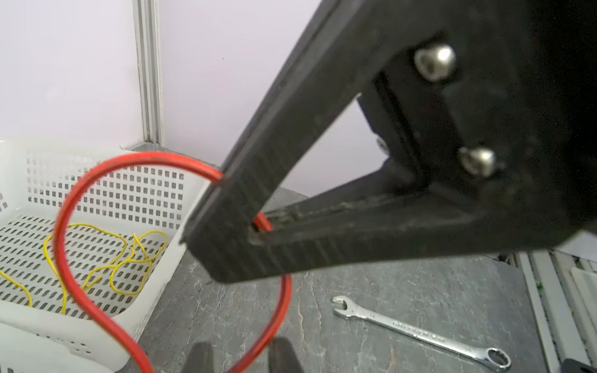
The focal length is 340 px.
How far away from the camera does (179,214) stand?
1.476 feet

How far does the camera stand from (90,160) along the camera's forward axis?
0.433m

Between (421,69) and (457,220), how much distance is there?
0.097 feet

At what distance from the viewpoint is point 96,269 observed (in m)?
0.382

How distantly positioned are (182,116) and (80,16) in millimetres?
271

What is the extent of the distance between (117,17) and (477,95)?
2.371ft

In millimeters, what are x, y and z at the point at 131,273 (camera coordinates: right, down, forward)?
(-206, 101, 391)

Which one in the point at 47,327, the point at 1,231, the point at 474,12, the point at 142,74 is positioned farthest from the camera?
the point at 142,74

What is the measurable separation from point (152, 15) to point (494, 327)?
73.2cm

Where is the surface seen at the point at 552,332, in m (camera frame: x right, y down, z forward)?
(0.287, 0.158, 0.468)

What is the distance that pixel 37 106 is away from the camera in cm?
49.7

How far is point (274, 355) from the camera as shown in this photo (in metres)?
0.088

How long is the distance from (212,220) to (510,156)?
5.8 cm

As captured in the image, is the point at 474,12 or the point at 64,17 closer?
the point at 474,12

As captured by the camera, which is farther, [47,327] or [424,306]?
[424,306]

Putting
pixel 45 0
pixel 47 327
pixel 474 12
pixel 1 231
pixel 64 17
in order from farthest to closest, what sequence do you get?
1. pixel 64 17
2. pixel 45 0
3. pixel 1 231
4. pixel 47 327
5. pixel 474 12

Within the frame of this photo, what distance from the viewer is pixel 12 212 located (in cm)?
43.2

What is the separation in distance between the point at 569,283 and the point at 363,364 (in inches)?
13.51

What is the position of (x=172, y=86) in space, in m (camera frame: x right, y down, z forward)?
(-0.281, -0.208, 0.703)

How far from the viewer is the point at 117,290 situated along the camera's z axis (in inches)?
14.34

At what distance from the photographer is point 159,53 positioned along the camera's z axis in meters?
0.678

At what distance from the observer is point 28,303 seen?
0.327 meters

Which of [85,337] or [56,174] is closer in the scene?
[85,337]
